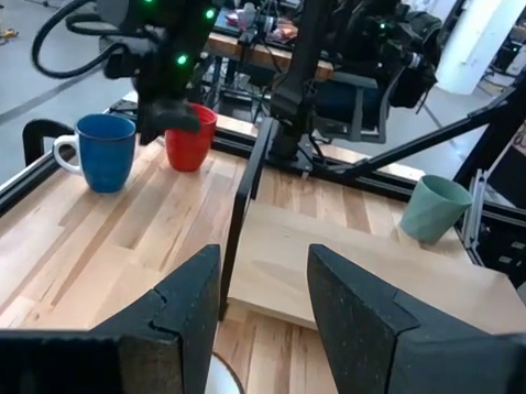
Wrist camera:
> how far forward must the claw go to be level with the blue mug at x=103, y=142
Answer in a sentence.
Along the tool axis, the blue mug at x=103, y=142 sits beyond the tool tip by 398 millimeters.
> Left or right of the gripper: the blue mug at x=103, y=142? Answer in a sentence.
Relative to the gripper, the blue mug at x=103, y=142 is on the left.
